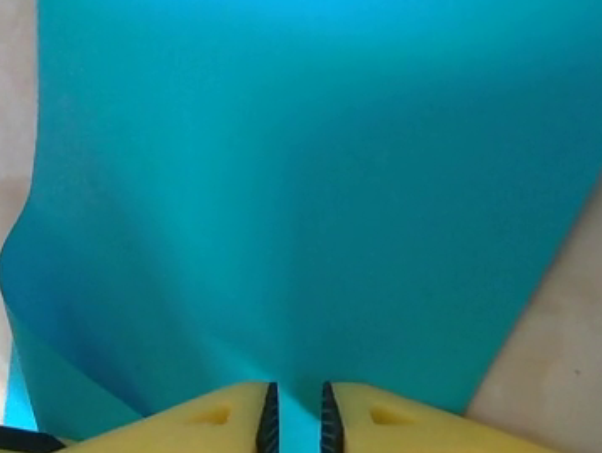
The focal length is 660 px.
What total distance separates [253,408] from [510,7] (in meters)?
0.055

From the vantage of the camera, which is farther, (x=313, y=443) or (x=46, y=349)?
(x=46, y=349)

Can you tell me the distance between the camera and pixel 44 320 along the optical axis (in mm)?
154

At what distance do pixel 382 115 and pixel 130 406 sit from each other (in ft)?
0.293

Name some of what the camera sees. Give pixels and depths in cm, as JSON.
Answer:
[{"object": "sheet", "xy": [333, 140], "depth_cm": 8.3}]

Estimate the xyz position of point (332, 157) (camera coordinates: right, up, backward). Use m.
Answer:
(0.004, 0.009, -0.084)

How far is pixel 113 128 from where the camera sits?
11.5cm

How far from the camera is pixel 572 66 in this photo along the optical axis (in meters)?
0.062

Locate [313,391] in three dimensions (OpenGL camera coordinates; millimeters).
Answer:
(2, -24, -99)

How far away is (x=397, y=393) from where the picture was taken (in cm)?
8.7

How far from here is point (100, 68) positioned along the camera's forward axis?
11.3cm

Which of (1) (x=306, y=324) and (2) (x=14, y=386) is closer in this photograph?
(1) (x=306, y=324)

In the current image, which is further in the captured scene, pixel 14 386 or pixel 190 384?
pixel 14 386

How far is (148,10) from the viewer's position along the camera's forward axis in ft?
0.329

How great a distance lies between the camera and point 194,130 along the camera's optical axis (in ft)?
0.330

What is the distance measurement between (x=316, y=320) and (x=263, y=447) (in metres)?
0.018

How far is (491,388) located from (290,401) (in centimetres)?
3.5

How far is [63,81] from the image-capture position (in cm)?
12.3
